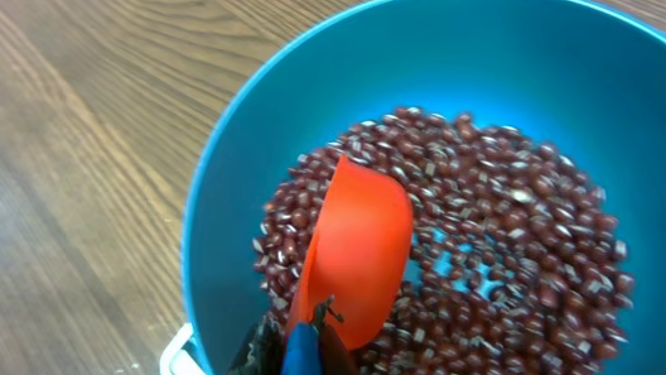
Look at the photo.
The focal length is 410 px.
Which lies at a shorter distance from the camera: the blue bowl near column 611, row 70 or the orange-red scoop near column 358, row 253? orange-red scoop
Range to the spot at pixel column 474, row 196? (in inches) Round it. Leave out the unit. 7
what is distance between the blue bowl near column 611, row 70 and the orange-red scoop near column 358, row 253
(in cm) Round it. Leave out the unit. 10
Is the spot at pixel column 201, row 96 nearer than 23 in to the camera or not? yes
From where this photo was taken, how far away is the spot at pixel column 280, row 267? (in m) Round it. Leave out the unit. 0.17
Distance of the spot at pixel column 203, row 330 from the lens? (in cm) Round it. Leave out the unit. 13
